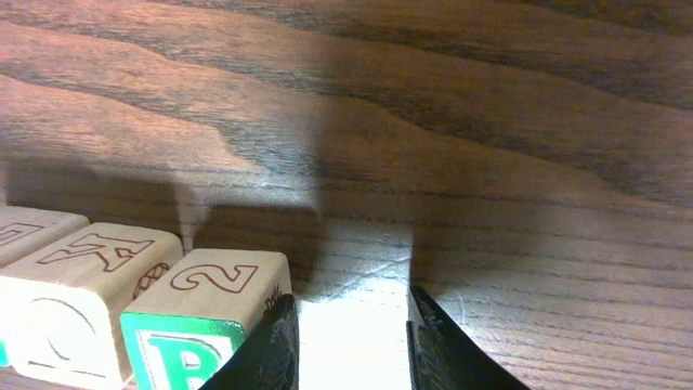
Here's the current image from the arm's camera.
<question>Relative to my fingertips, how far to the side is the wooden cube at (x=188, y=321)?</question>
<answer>33 millimetres to the left</answer>
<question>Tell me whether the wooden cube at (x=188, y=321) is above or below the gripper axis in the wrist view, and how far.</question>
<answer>14 millimetres up</answer>
